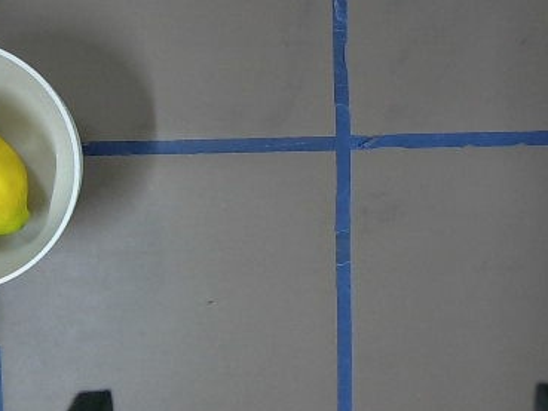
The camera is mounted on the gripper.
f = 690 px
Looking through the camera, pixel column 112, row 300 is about 49 cm away.
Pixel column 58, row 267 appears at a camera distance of 49 cm.
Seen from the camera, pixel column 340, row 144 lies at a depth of 47 cm.
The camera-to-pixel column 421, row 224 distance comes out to 48 cm.
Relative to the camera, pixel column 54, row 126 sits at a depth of 46 cm.
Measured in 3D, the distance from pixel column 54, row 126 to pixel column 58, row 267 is 10 cm.
